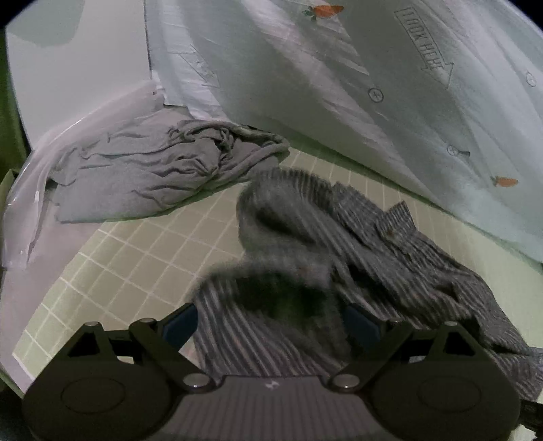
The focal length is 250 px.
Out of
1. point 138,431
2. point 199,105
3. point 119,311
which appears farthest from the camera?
point 199,105

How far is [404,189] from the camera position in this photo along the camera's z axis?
0.49 meters

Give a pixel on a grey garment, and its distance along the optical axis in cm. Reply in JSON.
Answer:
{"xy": [153, 173], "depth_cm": 36.0}

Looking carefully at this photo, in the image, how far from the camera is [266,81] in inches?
17.05

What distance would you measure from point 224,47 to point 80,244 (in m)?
0.46

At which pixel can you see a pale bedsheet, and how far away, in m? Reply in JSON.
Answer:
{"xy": [390, 85], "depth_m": 0.342}

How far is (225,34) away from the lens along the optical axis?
37.5cm

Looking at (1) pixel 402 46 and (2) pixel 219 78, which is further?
(2) pixel 219 78

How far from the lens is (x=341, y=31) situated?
0.30m

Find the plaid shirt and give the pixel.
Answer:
(339,258)

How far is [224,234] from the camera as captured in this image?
34.4cm

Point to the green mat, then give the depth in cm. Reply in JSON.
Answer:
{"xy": [136, 261], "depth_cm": 29.3}

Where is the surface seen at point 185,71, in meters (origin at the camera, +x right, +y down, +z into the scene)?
(-0.207, -0.415, 0.481)

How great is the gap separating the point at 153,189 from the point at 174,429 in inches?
14.24

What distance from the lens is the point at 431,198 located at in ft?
1.56

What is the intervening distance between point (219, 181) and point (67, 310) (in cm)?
29.6

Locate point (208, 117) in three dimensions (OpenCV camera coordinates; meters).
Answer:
(-0.152, -0.300, 0.542)

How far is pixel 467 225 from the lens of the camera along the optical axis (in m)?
0.46

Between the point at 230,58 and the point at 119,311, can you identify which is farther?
the point at 230,58

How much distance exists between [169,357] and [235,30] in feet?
1.77

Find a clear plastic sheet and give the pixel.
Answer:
[24, 217]

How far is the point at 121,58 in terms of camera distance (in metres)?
0.41
